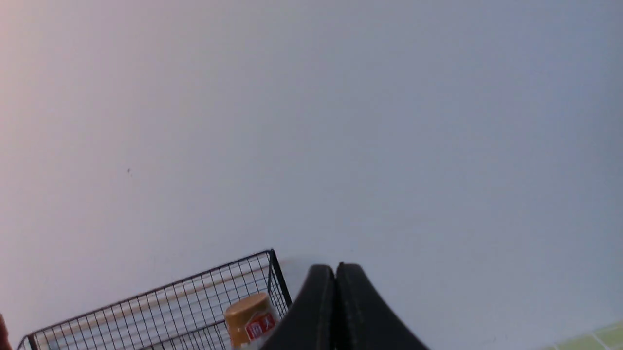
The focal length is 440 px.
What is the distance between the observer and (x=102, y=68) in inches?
22.17

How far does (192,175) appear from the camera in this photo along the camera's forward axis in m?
0.582

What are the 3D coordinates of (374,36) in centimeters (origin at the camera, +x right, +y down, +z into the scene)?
(6.7, -18.3, 55.3)

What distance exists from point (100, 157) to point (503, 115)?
52.1 cm

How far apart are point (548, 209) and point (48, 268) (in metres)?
0.669

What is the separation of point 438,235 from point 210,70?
36.2 cm

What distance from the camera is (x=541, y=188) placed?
1.854 ft

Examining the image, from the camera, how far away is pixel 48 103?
572 millimetres

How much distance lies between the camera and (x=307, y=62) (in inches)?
22.00

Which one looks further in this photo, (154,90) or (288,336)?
(154,90)

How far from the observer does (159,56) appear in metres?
0.560

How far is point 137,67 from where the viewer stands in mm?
562

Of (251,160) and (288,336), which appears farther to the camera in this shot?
(251,160)

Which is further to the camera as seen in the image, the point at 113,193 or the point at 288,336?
the point at 113,193

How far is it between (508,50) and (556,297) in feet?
1.062

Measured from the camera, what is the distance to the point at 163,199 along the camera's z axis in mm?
587

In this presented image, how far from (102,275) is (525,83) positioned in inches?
23.95

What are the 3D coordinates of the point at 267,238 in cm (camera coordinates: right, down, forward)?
(-7.1, 7.5, 58.8)

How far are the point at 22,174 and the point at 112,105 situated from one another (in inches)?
6.17

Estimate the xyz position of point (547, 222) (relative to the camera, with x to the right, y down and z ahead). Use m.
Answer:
(0.290, 0.051, 0.569)

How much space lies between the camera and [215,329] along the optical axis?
60.2cm
